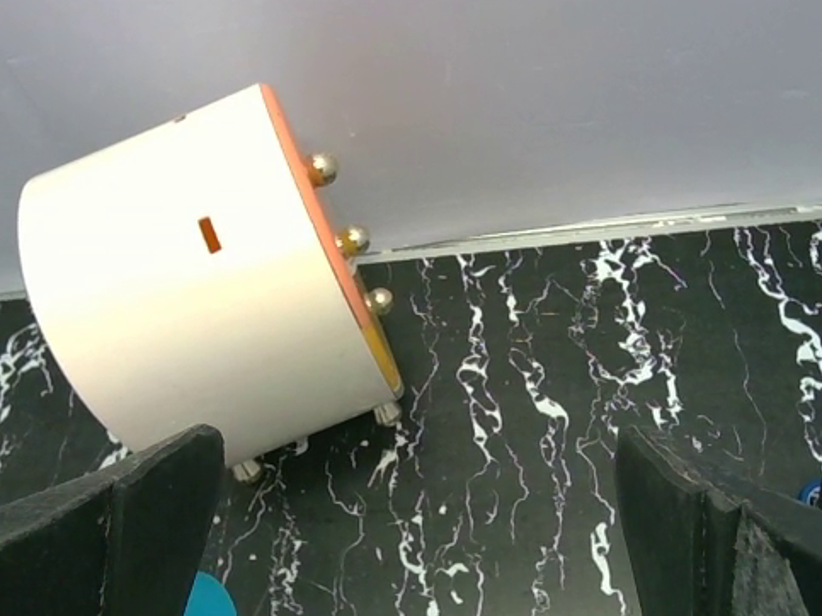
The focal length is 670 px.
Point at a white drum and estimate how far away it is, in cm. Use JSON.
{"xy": [189, 288], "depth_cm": 37.5}
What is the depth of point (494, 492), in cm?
52.7
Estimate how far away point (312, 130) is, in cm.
57.4
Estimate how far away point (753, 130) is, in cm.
58.1
